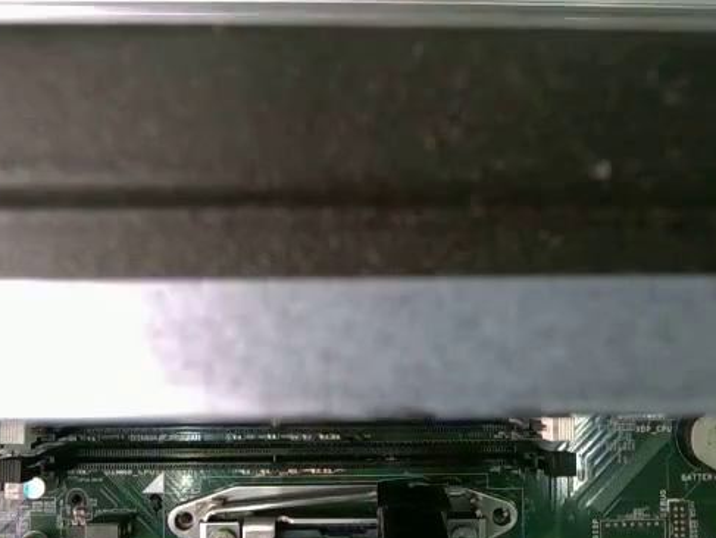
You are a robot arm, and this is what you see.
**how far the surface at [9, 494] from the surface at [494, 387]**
0.191 m

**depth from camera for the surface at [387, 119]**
0.027 m

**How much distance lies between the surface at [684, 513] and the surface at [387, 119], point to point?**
0.193 m

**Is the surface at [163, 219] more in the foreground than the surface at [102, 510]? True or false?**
true

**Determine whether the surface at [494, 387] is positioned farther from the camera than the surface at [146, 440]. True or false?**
false

